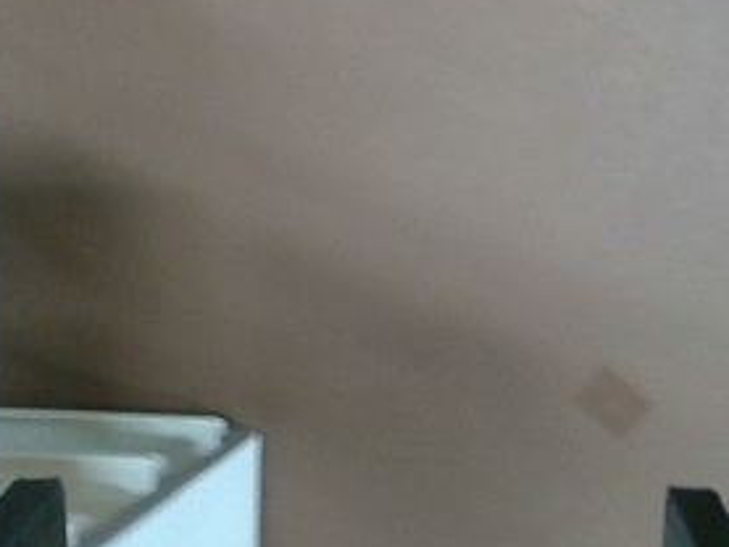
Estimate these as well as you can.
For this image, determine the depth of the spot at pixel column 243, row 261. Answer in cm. The depth is 52.4 cm.
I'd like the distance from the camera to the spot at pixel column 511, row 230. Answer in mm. It's about 492 mm away.
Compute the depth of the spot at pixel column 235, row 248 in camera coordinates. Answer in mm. About 524 mm.
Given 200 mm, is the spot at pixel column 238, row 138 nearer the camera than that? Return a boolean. false
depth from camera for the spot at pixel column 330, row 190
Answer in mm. Looks like 509 mm.
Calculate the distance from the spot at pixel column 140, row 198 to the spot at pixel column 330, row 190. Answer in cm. Around 10.0 cm.
